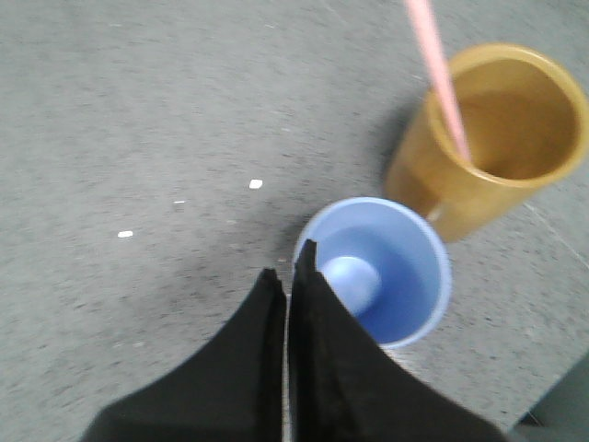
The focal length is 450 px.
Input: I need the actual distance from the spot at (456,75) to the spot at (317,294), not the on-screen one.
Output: The distance is about 7.4 inches.
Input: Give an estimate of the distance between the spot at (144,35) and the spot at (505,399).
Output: Around 15.8 inches, point to point.
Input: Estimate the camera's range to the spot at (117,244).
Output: Depth: 13.5 inches.
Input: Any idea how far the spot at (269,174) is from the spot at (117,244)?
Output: Roughly 5.0 inches.
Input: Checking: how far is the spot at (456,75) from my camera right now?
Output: Maybe 9.6 inches.
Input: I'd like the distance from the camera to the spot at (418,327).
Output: 8.9 inches or so.
